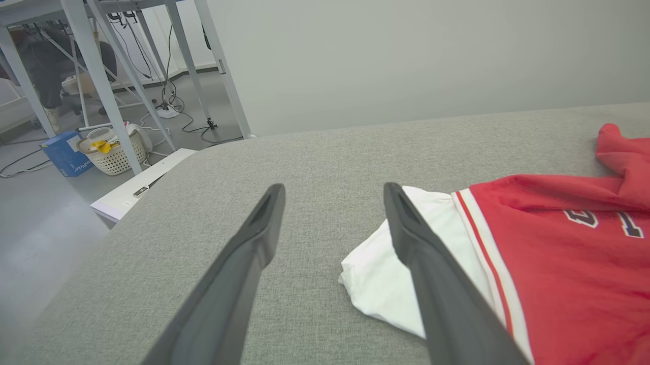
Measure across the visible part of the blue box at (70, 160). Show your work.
Real span ≈ 19.4 cm
Edges: (57, 135), (78, 175)
Span in the image = sqrt((78 - 57)^2 + (175 - 135)^2) = 45 px
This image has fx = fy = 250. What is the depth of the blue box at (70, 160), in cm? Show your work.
Distance = focal length * real span / span in the image = 250 * 19.4 / 45 = 107.8 cm
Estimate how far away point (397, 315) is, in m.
0.16
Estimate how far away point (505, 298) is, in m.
0.16
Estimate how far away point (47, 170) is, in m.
1.25
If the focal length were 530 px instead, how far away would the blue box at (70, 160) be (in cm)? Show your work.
Distance = focal length * real span / span in the image = 530 * 19.4 / 45 = 228.5 cm
